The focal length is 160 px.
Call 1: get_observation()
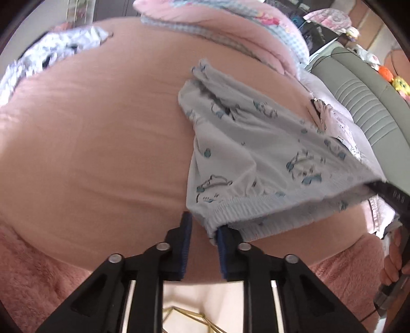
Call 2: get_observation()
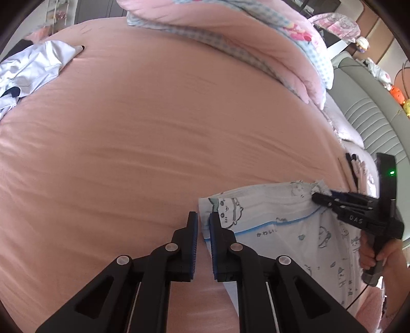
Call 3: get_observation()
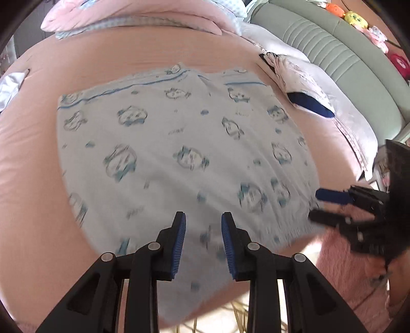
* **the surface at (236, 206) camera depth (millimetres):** 200
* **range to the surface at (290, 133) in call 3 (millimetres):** 307
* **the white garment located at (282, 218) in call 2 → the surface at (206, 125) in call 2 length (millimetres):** 145
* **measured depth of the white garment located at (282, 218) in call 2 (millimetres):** 154
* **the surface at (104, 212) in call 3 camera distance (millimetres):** 157
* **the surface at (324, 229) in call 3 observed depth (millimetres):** 226
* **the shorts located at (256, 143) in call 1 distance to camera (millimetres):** 211
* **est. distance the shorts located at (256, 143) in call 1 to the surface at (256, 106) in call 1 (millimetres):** 75
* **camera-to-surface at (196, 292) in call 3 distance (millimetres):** 147
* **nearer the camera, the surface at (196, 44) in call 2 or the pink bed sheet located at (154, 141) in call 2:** pink bed sheet located at (154, 141) in call 2
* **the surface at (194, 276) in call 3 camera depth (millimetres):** 156
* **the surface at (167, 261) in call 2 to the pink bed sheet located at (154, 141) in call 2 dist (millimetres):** 120
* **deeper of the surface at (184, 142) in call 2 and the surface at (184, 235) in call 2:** surface at (184, 142) in call 2
